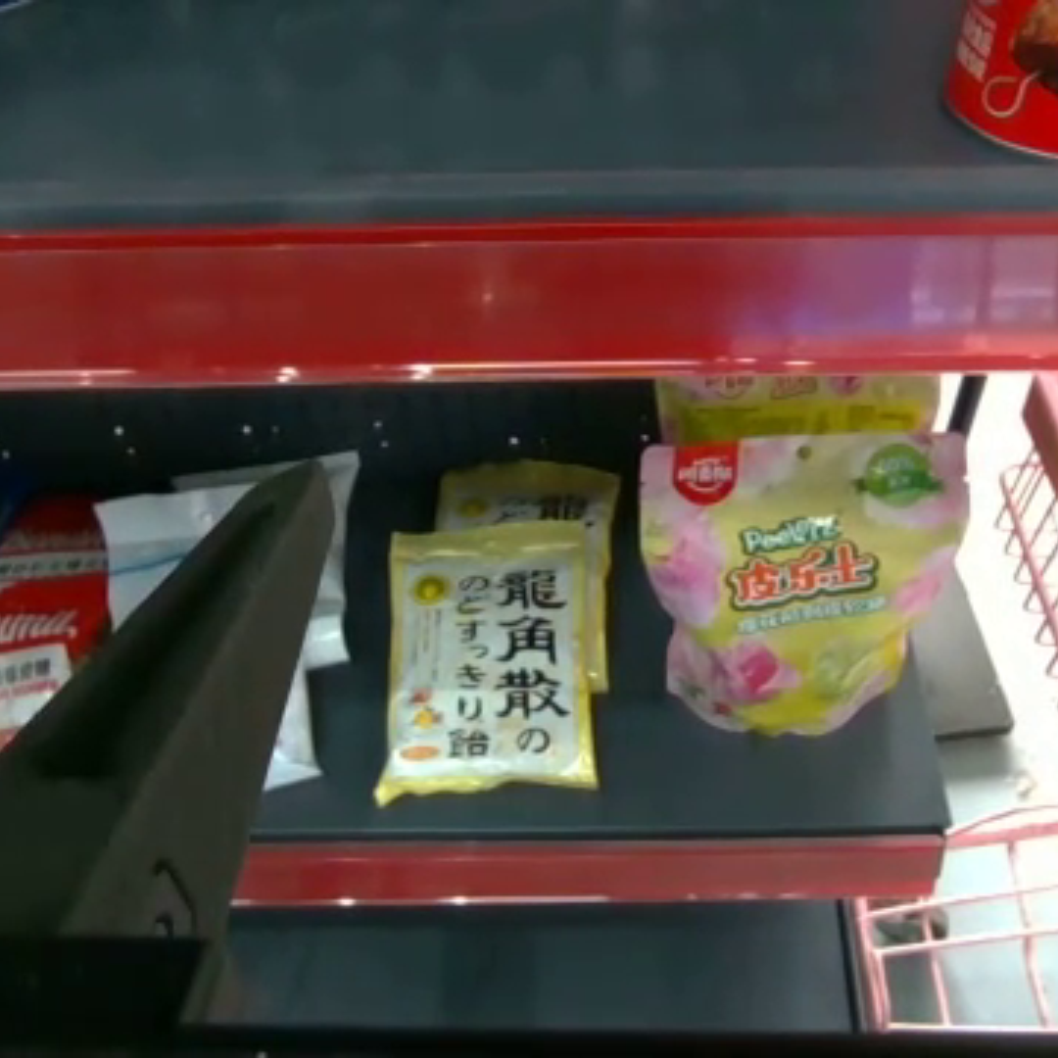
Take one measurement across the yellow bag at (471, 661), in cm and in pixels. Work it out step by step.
Real span ≈ 12.4 cm
Edge pixels: (392, 665), (580, 657)
Apparent span = √((580 − 392)² + (665 − 657)²) = 188 px
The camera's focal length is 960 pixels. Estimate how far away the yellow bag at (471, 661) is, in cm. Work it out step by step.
Distance = focal length × real span / apparent span = 960 × 12.4 / 188 = 63.3 cm
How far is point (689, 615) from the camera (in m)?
0.56
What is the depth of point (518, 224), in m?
0.24
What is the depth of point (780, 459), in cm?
52.6
